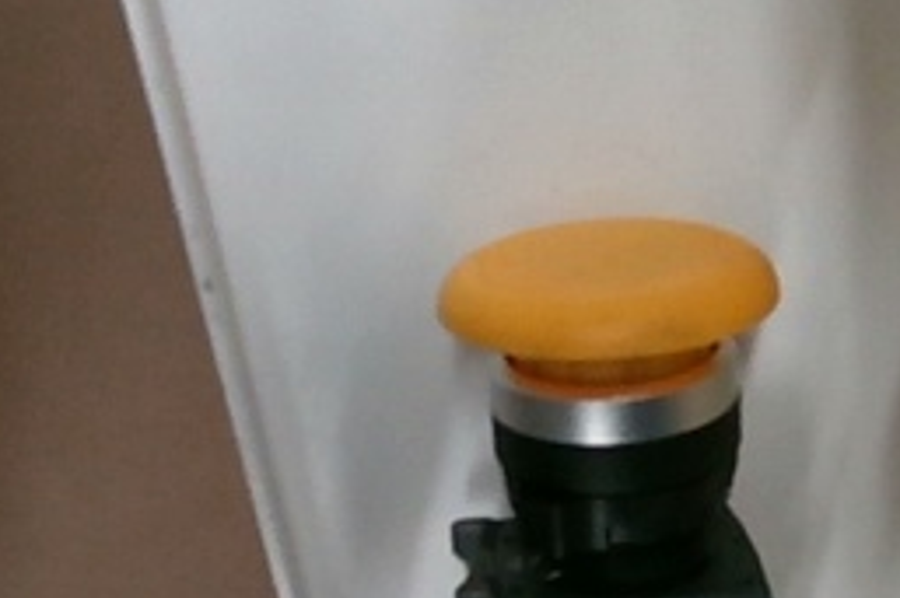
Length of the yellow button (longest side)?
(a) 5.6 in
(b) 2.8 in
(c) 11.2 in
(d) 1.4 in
d
